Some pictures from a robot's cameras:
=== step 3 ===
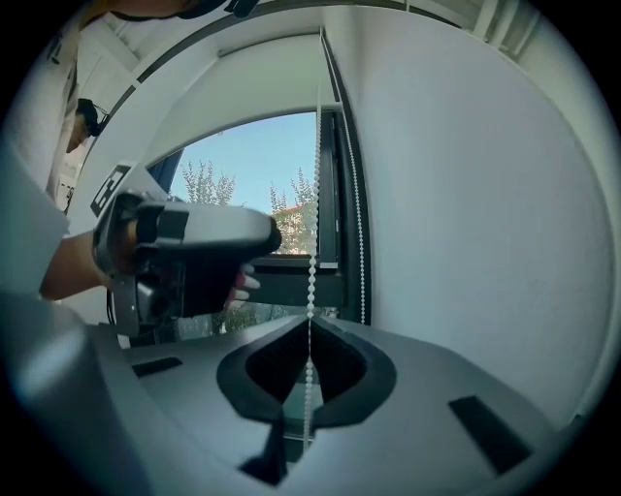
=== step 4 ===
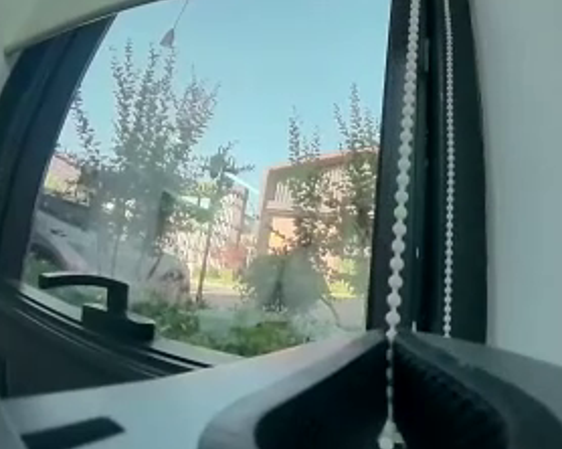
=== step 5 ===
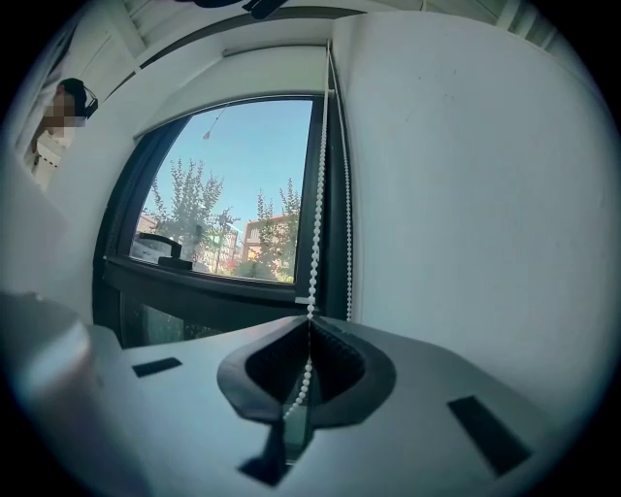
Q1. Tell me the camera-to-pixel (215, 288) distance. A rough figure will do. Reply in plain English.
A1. Estimated at 0.23 metres.

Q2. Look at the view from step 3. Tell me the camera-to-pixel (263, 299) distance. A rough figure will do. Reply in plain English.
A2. Maybe 0.27 metres.

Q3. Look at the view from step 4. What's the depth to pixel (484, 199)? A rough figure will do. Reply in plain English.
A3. Depth: 0.18 metres.

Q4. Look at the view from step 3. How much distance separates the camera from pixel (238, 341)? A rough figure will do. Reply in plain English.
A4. The camera is 0.06 metres from pixel (238, 341).

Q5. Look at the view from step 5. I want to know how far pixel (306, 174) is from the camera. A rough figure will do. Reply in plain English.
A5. Its depth is about 0.28 metres.

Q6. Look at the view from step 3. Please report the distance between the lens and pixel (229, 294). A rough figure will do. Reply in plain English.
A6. Roughly 0.12 metres from the viewpoint.

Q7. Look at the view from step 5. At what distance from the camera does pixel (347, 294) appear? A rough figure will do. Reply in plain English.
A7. Roughly 0.19 metres from the viewpoint.

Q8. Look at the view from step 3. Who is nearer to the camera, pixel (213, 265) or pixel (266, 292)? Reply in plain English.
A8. Pixel (213, 265).

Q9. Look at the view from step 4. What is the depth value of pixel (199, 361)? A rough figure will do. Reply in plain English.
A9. It's roughly 0.33 metres from the lens.

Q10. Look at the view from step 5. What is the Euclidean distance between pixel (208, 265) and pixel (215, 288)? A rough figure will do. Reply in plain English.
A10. I get 0.09 metres.

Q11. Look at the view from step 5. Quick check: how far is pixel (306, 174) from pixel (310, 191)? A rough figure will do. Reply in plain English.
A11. My estimate is 0.04 metres.

